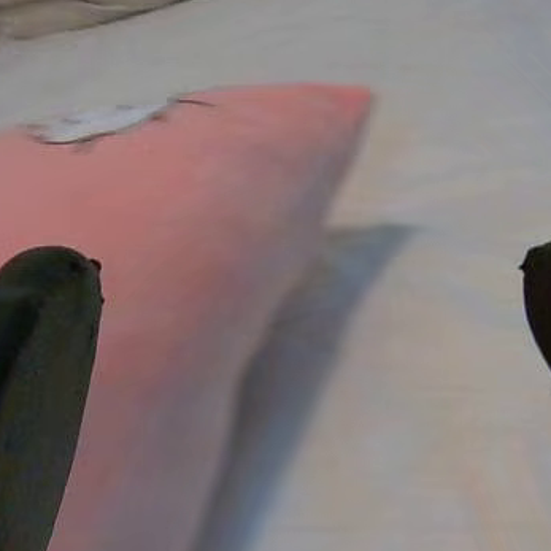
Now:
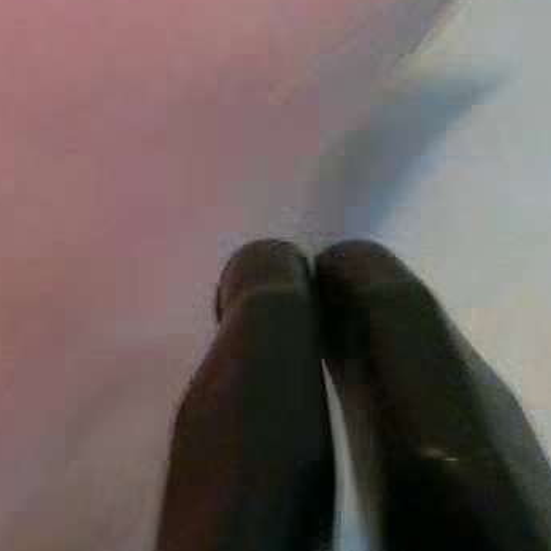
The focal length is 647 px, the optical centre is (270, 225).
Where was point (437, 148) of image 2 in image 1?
[350, 325]
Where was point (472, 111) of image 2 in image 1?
[383, 278]
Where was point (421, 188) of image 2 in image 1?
[334, 373]
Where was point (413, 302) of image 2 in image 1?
on the gripper
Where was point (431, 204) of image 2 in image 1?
[342, 389]
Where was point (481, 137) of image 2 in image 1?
[390, 305]
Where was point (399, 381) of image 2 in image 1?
on the gripper
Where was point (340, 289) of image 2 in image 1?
on the gripper
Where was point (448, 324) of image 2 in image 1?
on the gripper
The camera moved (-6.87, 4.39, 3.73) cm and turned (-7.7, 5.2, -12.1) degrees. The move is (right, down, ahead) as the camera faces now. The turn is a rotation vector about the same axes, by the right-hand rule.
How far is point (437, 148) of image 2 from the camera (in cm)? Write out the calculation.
In image 1: (350, 325)
Lens distortion: small
Without the rotation = (350, 325) rotated by (7.7, -5.2, 12.1) degrees = (277, 246)
Parallax in x = 277 - 437 = -160 px
Pixels from centre = 277 - 270 = 7 px
Depth = (focal length · move right - pixels from centre · move ahead) / parallax = (647 · (-6.87) - 7 · 3.73) / (-160) = (-4444.89 - 26.11) / (-160) = -4471 / (-160) = 27.9 cm
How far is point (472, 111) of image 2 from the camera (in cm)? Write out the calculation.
In image 1: (383, 278)
Lens distortion: small
Without the rotation = (383, 278) rotated by (7.7, -5.2, 12.1) degrees = (319, 207)
Parallax in x = 319 - 472 = -153 px
Pixels from centre = 319 - 270 = 49 px
Depth = (focal length · move right - pixels from centre · move ahead) / parallax = (647 · (-6.87) - 49 · 3.73) / (-153) = (-4444.89 - 182.77) / (-153) = -4627.66 / (-153) = 30.2 cm
